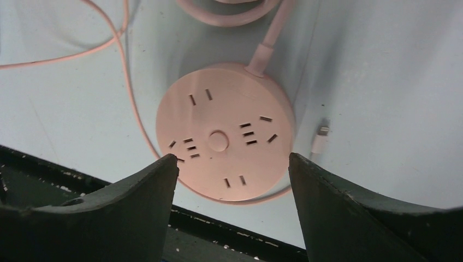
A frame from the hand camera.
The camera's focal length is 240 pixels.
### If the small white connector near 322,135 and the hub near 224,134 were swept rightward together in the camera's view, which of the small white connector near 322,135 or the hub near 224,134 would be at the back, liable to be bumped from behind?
the hub

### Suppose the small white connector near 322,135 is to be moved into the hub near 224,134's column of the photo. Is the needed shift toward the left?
yes

